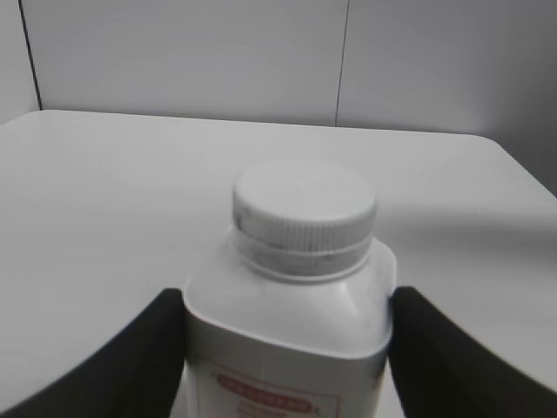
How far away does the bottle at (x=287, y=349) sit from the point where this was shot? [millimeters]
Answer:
92 mm
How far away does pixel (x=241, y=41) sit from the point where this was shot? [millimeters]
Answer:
521 mm
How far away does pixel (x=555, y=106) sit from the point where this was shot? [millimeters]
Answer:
536 mm
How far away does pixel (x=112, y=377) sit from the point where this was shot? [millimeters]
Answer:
78 mm
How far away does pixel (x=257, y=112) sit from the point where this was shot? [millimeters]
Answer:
562 mm
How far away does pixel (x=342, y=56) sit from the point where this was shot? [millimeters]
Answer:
523 mm
